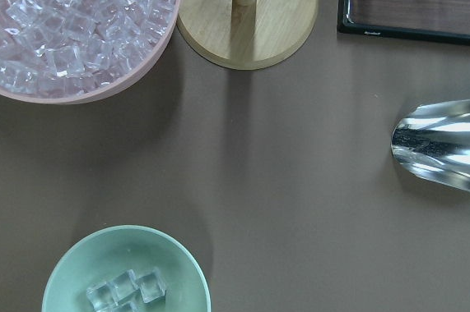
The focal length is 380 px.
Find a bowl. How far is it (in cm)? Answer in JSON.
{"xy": [78, 273], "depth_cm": 33.9}
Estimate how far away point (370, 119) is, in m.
0.391
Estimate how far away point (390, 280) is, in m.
0.371
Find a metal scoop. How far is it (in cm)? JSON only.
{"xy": [440, 145], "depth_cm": 36.4}
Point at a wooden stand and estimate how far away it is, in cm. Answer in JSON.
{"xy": [248, 4], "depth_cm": 38.7}
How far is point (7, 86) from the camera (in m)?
0.302
